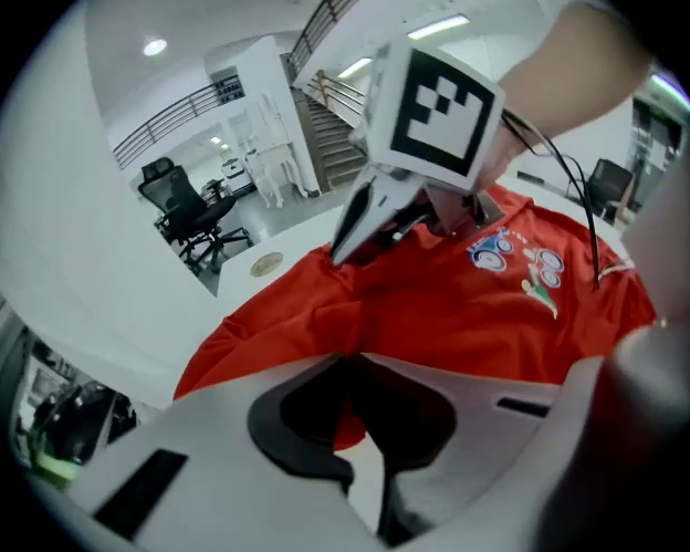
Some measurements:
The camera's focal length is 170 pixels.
Question: Which object, the spot at [220, 246] or the spot at [247, 325], has more distance to the camera?
Options: the spot at [220, 246] | the spot at [247, 325]
Answer: the spot at [220, 246]

Question: Say the depth of the spot at [313, 184].
Options: 6.3 ft | 2.9 ft | 1.3 ft
Answer: 6.3 ft

Question: depth from camera for the spot at [352, 183]
Options: 24.1 ft | 7.0 ft | 10.5 ft | 15.9 ft
Answer: 7.0 ft

Question: i need the depth for the spot at [227, 186]
Options: 6.3 ft | 3.2 ft | 12.4 ft
Answer: 12.4 ft

Question: closest to cam between the spot at [240, 262] and the spot at [278, 126]?
Options: the spot at [240, 262] | the spot at [278, 126]
Answer: the spot at [240, 262]

Question: Any idea how far the spot at [352, 183] is from the spot at [278, 126]?
Options: 4.2 ft | 8.9 ft
Answer: 4.2 ft

Question: What is the true 3D distance from the spot at [240, 262] to the spot at [247, 325]?
Answer: 0.5 ft

Question: distance the spot at [220, 246] and the spot at [313, 184]
Options: 17.9 ft | 2.1 ft | 4.3 ft | 8.7 ft
Answer: 4.3 ft

